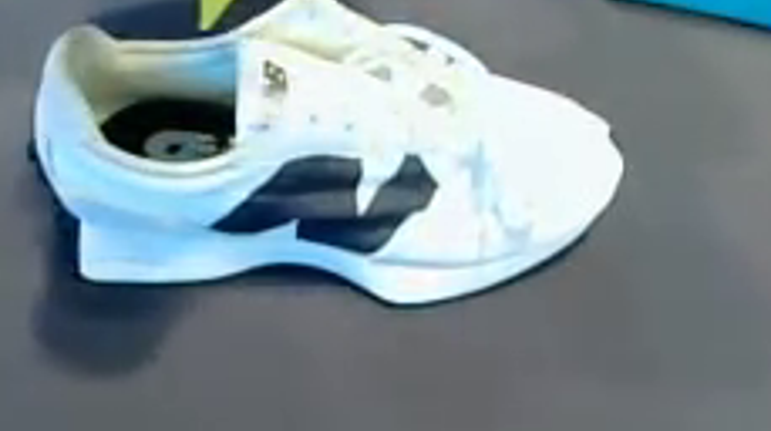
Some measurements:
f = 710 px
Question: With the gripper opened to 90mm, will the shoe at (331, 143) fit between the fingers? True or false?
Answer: false

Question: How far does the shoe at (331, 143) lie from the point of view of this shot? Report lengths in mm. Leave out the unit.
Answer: 281

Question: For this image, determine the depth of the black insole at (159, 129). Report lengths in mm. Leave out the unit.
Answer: 333

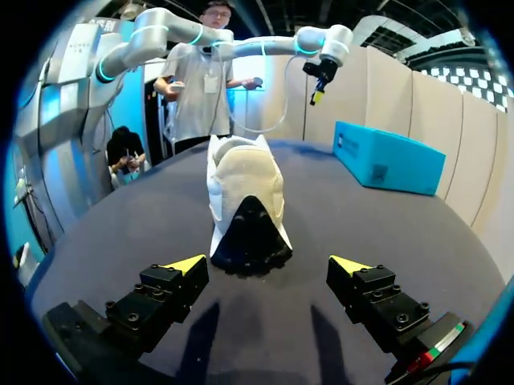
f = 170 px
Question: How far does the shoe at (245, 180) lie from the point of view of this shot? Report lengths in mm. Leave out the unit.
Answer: 134

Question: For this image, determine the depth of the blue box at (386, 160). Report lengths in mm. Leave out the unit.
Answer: 330

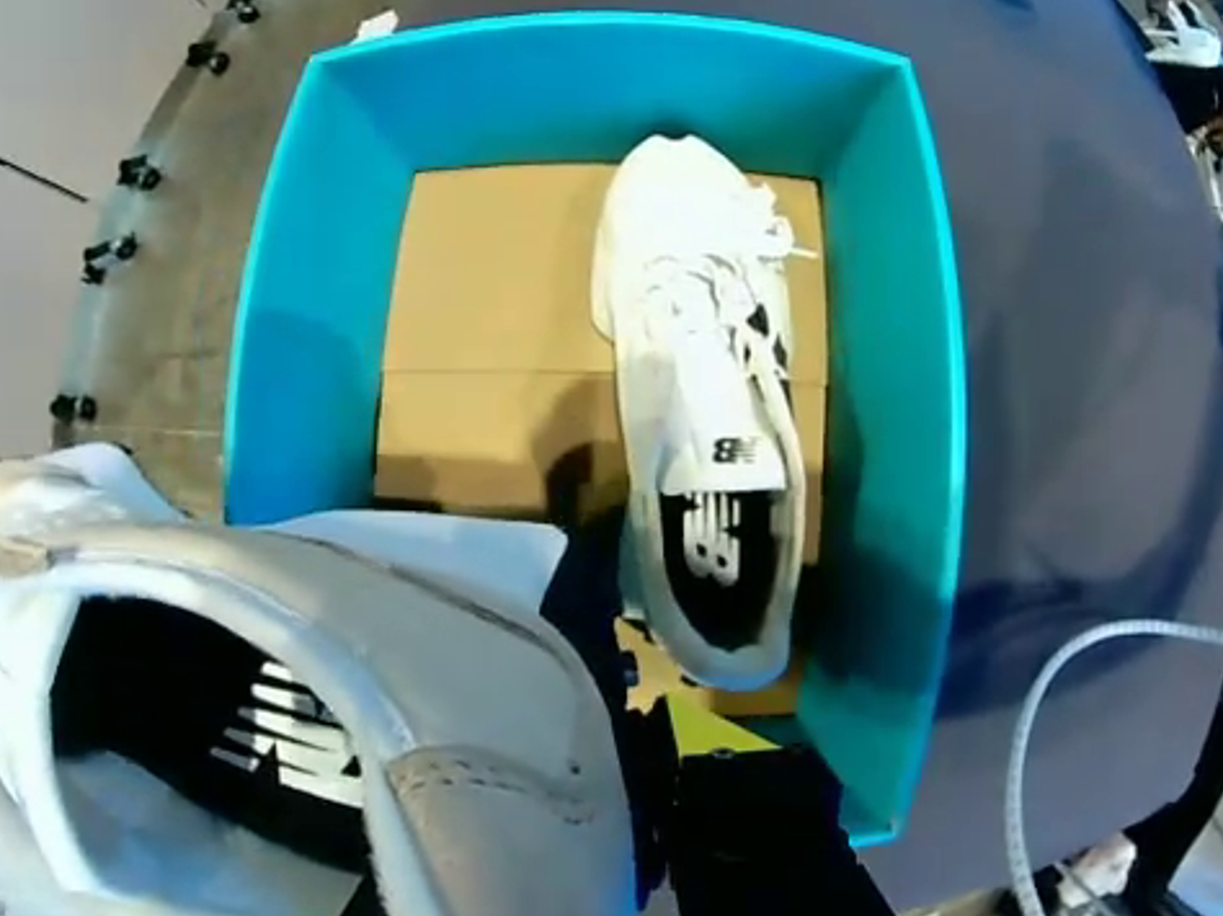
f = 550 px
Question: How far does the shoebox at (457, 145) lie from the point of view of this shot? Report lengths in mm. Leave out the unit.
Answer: 285

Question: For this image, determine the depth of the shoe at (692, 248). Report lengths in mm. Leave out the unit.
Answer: 230

